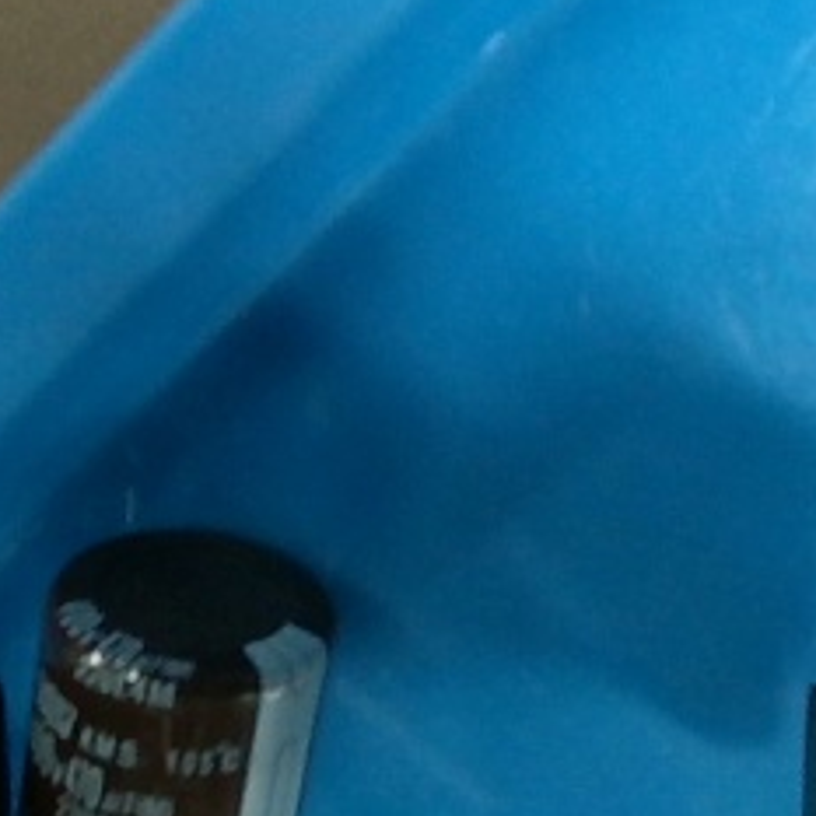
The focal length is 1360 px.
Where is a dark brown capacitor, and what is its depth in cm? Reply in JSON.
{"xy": [162, 793], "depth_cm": 13.3}
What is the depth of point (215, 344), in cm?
14.6
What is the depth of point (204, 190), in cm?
11.2
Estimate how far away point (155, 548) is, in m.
0.149
